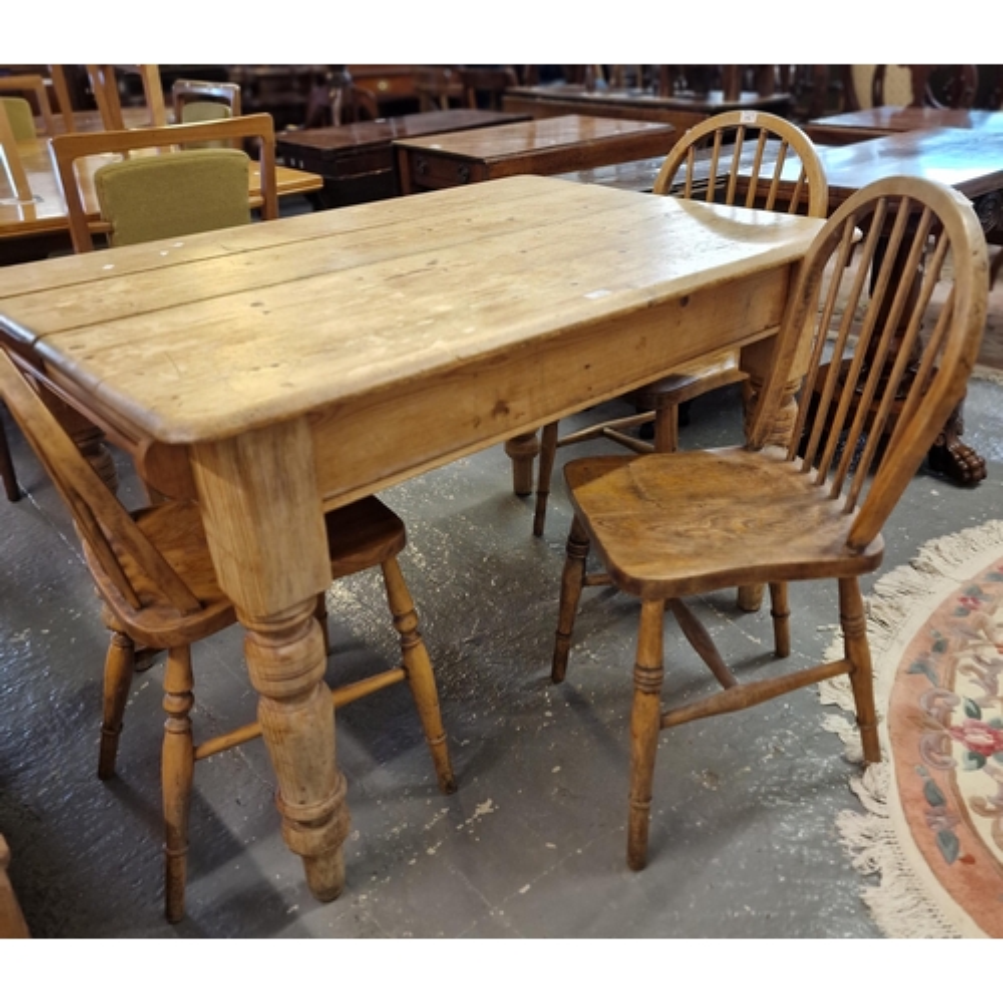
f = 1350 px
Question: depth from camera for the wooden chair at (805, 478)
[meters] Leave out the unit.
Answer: 2.00

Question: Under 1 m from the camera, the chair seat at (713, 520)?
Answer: No.

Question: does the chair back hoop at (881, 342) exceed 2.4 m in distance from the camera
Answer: No.

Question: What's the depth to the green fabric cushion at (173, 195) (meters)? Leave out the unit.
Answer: 2.57

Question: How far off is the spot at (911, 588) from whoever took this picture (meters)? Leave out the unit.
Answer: 2.41

